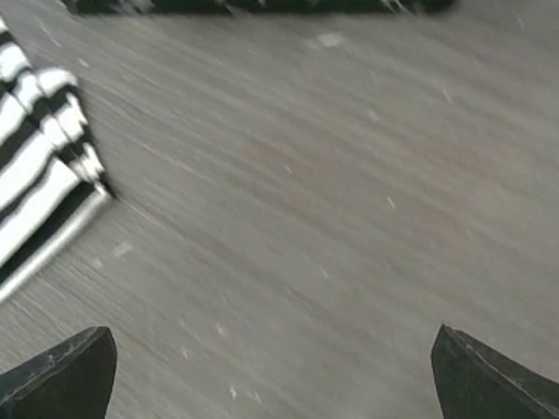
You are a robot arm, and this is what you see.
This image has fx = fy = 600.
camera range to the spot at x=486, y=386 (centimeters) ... 11
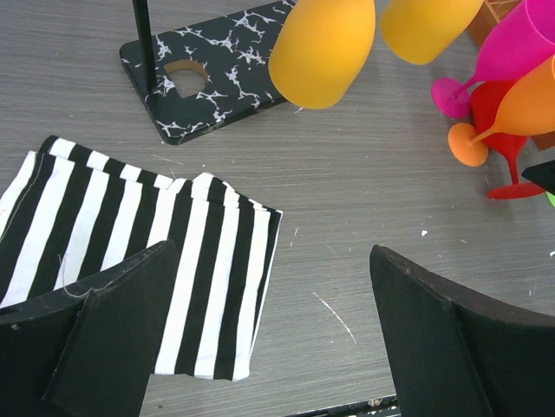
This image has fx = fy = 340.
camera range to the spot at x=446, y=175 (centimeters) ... 50
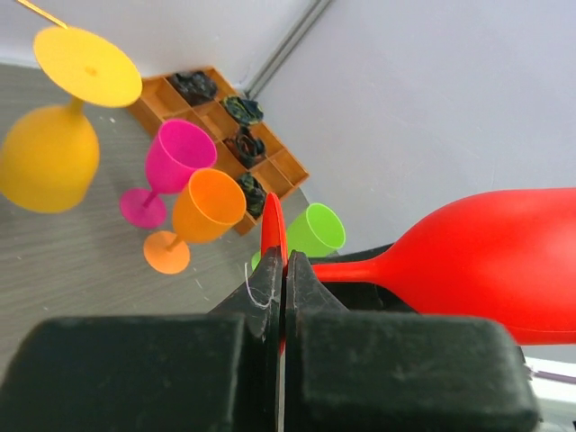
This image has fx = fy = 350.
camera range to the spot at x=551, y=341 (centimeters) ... 15
